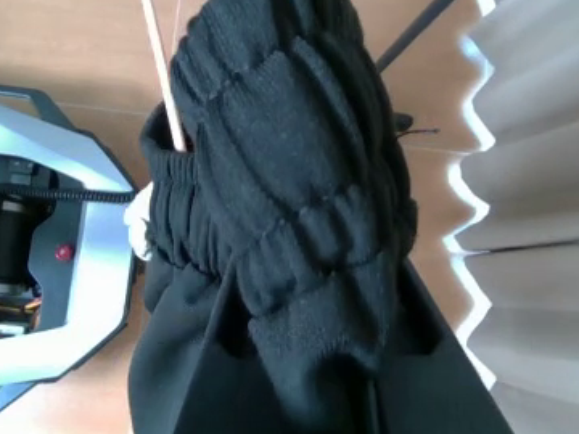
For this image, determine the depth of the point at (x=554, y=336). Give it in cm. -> 99.3
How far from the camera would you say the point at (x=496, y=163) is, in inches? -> 46.1
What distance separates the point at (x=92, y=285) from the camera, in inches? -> 35.8
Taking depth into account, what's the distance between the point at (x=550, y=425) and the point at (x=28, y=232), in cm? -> 104.7
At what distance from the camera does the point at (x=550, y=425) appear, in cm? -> 100.0
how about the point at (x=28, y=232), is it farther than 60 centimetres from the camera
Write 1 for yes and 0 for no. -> 1
